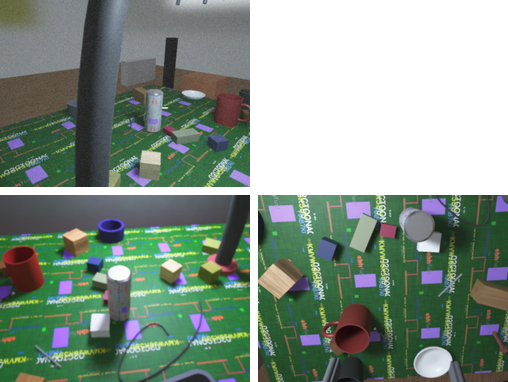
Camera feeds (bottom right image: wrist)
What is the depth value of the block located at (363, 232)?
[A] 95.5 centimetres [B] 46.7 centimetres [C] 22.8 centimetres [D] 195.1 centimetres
[B] 46.7 centimetres
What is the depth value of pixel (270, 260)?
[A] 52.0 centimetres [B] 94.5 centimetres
[A] 52.0 centimetres
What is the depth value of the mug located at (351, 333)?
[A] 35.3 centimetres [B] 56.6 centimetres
[B] 56.6 centimetres
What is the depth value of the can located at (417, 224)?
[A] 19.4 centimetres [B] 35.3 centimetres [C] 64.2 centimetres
[B] 35.3 centimetres
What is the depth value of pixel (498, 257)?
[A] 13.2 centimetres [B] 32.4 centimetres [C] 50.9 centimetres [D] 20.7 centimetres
[C] 50.9 centimetres
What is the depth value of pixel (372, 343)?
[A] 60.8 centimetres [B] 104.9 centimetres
[A] 60.8 centimetres
